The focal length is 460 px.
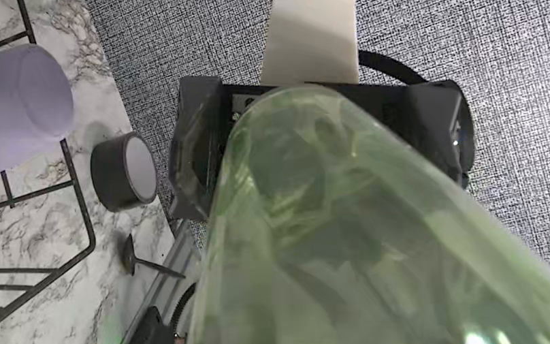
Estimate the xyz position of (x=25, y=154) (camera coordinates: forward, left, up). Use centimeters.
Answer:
(26.2, 15.5, 0.8)

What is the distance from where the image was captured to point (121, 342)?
0.55m

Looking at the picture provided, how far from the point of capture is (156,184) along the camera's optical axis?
2.038 feet

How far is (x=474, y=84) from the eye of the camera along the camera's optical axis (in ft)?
2.32

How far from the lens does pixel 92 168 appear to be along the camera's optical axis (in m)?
0.56

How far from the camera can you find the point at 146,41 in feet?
2.35

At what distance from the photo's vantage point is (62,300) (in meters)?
0.46

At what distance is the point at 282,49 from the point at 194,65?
1.752 feet

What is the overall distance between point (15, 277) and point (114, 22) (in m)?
0.45

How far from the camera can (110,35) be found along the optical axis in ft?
2.35

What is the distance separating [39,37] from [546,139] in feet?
2.29

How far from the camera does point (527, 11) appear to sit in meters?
0.67

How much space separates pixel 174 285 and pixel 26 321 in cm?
32.9

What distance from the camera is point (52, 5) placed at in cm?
54.3

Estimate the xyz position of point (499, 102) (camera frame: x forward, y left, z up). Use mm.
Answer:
(714, -303, 99)

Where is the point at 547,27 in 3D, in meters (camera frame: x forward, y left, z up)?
(0.676, -0.353, 0.188)
